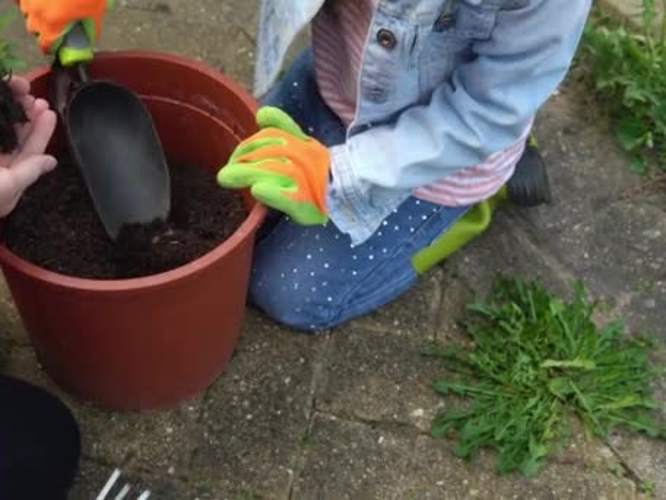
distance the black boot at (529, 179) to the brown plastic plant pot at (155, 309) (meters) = 0.5
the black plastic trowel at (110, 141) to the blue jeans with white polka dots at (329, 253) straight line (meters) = 0.3
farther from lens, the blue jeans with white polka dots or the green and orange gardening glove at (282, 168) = blue jeans with white polka dots
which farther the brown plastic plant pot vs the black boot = black boot
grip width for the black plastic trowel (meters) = 0.1
